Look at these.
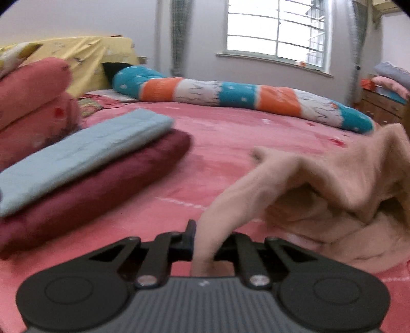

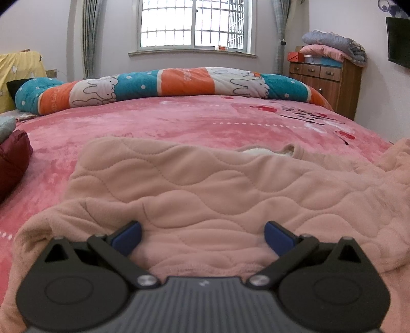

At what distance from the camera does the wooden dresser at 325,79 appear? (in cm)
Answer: The wooden dresser at 325,79 sits about 118 centimetres away.
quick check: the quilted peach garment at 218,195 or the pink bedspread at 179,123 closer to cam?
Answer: the quilted peach garment
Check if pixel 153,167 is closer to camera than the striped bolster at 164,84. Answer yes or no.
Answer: yes
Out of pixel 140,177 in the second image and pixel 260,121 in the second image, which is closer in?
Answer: Should be pixel 140,177 in the second image.
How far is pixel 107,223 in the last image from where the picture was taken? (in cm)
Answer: 12 centimetres or so.
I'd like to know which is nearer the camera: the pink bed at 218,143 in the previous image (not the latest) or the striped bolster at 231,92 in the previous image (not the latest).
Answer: That would be the pink bed.
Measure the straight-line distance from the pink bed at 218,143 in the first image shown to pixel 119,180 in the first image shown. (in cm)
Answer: About 32 centimetres.
